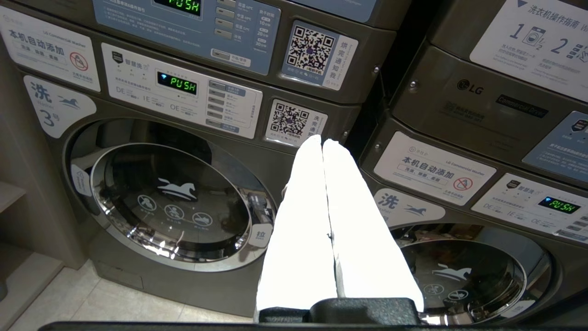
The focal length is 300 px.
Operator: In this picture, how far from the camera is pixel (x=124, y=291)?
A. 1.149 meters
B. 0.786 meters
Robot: A
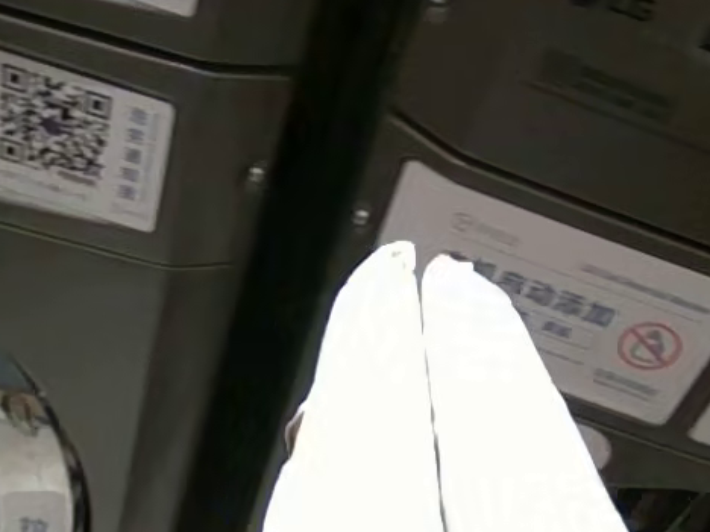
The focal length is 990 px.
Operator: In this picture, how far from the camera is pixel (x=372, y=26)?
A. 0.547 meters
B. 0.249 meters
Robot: A
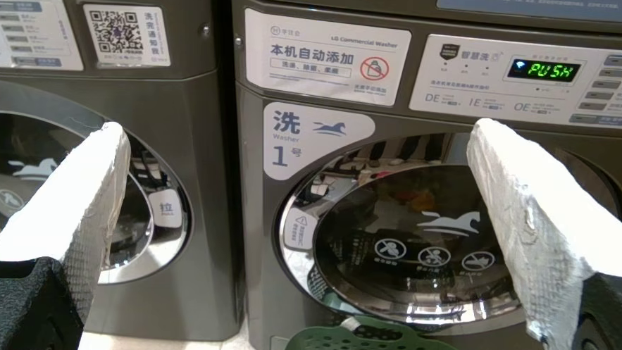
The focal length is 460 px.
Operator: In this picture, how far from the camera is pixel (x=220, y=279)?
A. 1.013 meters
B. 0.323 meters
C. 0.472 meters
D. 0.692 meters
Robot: A
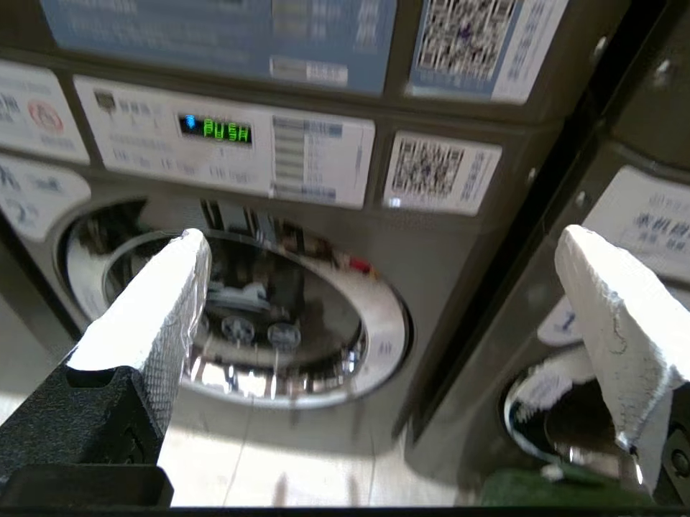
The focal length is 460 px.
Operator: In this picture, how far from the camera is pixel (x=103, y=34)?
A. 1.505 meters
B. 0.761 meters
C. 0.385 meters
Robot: C
